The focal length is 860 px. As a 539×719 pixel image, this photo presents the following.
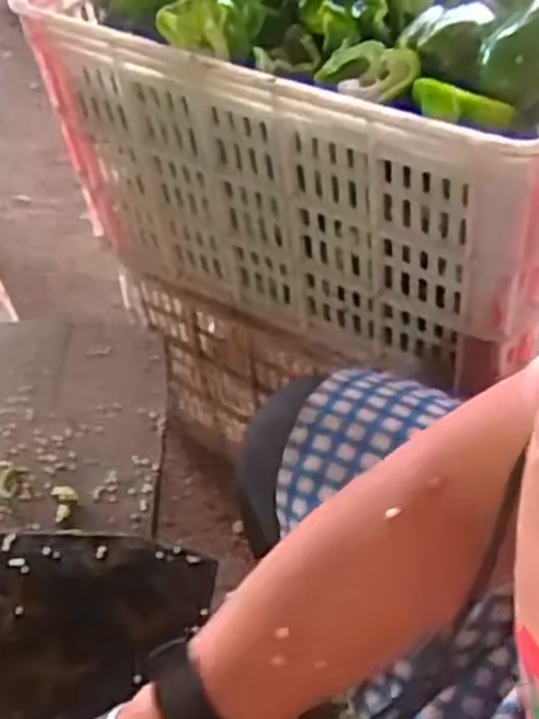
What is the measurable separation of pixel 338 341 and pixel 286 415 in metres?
0.206

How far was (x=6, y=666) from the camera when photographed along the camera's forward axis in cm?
57.0

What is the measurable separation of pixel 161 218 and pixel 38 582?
370 mm

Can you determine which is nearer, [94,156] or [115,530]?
[115,530]

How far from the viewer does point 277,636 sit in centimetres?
39.6

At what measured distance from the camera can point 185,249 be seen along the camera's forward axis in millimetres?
855

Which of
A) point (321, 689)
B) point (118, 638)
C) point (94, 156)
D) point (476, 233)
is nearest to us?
point (321, 689)

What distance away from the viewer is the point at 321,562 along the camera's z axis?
0.396m

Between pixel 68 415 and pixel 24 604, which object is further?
pixel 68 415

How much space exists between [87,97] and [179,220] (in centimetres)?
13.6

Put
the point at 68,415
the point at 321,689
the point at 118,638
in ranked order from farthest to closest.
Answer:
the point at 68,415
the point at 118,638
the point at 321,689

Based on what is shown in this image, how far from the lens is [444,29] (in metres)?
0.655

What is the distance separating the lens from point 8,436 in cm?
71.1

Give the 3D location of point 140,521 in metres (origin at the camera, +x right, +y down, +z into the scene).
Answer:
(-0.098, 0.123, 0.656)

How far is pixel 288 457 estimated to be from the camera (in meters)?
0.579

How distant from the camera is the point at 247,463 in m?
0.621

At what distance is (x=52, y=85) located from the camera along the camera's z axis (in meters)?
0.792

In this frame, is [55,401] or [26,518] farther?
[55,401]

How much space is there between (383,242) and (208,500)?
49.4 cm

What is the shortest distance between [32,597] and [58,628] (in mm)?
34

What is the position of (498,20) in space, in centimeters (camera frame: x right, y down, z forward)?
(17.8, -26.2, 66.1)

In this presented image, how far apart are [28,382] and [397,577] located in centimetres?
45.7

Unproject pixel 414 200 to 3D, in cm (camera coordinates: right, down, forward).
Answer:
(10.9, -12.0, 64.7)
